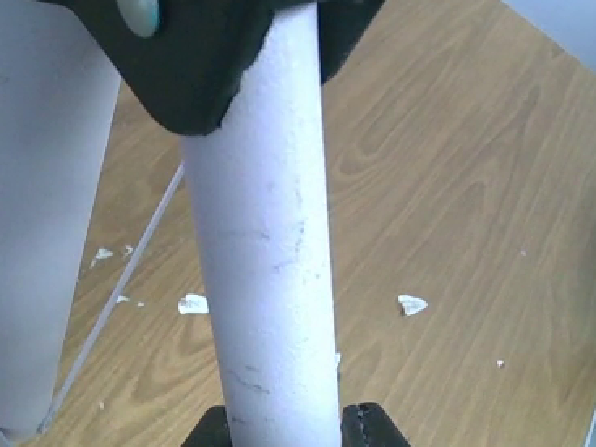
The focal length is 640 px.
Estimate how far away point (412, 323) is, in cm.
34.6
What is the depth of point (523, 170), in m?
0.45
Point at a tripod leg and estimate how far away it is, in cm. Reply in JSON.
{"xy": [256, 177], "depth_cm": 5.8}
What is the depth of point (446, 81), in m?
0.47
